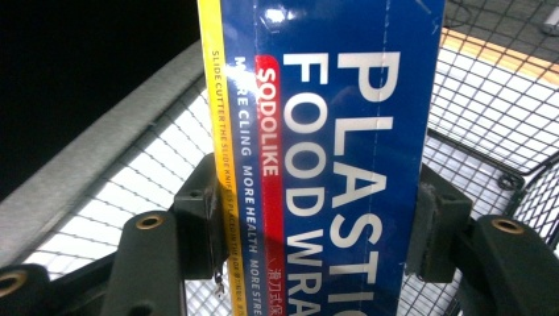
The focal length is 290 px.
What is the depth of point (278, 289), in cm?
7.5
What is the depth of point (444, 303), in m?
0.230
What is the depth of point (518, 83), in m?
0.300
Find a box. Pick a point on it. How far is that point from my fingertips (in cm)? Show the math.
Where the fingertips would meet: pixel (301, 174), depth ≈ 11.2 cm
Box: pixel (321, 65), depth ≈ 5.8 cm
Ahead = object depth - fingertip depth = 5.8 - 11.2 = -5.4 cm
Right of the fingertips ≈ 0.0 cm
Down from the fingertips ≈ -2.5 cm
Straight-line distance = sqrt(ahead^2 + right^2 + down^2) = sqrt((-5.4)^2 + 0.0^2 + (-2.5)^2) = 6.0 cm
